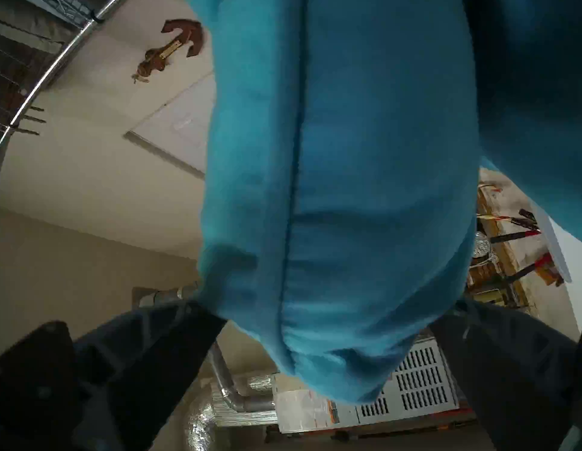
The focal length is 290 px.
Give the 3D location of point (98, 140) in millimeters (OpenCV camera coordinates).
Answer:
(-943, -405, 1380)

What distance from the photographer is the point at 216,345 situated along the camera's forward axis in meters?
2.101

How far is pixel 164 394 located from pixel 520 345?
9.5 cm

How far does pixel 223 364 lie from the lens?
2.037 metres

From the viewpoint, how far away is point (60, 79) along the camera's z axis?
1.023 metres

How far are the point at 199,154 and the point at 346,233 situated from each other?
5.703 feet

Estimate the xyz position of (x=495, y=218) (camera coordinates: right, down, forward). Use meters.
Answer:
(0.950, -0.027, 1.228)

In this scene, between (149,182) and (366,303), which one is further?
(149,182)

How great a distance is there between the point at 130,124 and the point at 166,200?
2.425 feet

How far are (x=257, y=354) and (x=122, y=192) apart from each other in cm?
174.7

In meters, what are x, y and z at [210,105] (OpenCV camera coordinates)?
(-0.380, -0.555, 1.344)

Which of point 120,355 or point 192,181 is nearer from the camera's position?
point 120,355

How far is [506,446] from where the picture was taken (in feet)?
0.189

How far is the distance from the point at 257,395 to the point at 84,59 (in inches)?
79.67

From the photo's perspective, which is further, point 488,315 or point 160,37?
point 160,37

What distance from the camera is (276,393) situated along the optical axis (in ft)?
5.632

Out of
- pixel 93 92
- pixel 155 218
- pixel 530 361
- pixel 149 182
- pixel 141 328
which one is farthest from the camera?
pixel 155 218

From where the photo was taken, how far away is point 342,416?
1.488 meters

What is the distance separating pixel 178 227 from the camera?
94.31 inches

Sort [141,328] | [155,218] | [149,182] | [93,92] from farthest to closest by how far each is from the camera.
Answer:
[155,218] > [149,182] > [93,92] > [141,328]

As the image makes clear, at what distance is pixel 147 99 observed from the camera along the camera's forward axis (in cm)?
122.1

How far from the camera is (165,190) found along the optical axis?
1.895m

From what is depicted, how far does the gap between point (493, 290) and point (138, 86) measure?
196.9cm
